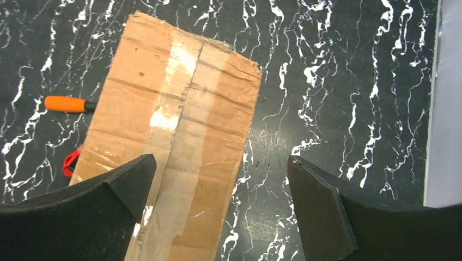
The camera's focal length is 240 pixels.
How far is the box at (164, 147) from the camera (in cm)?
20.4
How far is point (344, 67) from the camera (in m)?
0.447
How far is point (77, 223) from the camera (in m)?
0.075
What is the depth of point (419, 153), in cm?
43.6
